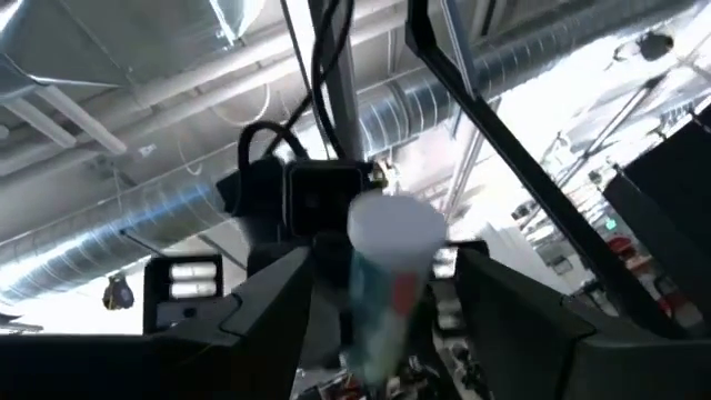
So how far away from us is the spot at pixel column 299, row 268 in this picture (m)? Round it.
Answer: 0.1 m
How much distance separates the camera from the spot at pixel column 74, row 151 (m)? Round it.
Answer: 2.1 m
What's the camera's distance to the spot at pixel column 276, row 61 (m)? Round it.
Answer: 2.3 m
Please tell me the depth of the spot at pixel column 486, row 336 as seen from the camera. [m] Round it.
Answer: 0.1 m
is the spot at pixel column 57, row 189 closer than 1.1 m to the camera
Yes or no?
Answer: no
